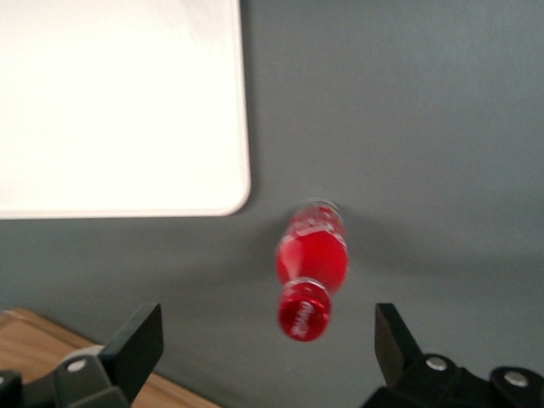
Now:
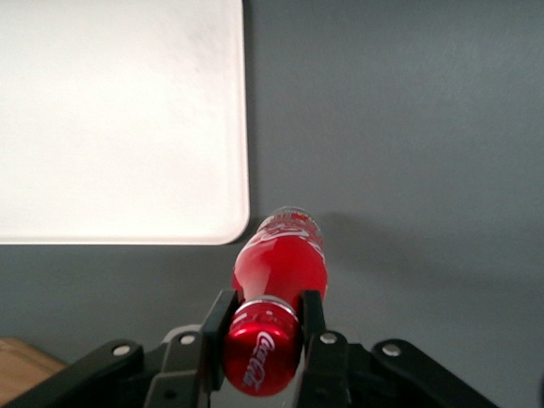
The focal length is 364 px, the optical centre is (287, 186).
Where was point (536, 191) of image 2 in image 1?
[543, 155]
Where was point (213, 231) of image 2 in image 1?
[215, 203]
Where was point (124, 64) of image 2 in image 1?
[117, 31]
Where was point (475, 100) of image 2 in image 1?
[482, 61]
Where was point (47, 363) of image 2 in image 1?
[57, 331]
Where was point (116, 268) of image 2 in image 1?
[120, 240]
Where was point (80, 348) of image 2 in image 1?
[88, 317]
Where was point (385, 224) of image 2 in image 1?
[388, 191]
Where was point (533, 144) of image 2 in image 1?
[542, 106]
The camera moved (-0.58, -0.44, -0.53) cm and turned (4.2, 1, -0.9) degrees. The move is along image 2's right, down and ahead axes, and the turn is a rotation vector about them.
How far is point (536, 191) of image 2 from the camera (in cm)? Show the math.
In image 1: (543, 155)
Lens distortion: small
With the camera's turn undone = (543, 155) rotated by (-4.2, -1, 0.9) degrees = (533, 186)
Parallax in y = 186 - 191 = -5 px, too small to triangulate
Depth ≈ 35.2 cm
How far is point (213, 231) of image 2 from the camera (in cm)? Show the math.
In image 1: (215, 203)
Lens distortion: small
With the camera's turn undone = (215, 203) rotated by (-4.2, -1, 0.9) degrees = (207, 229)
Parallax in x = 207 - 213 = -6 px, too small to triangulate
Depth ≈ 38.0 cm
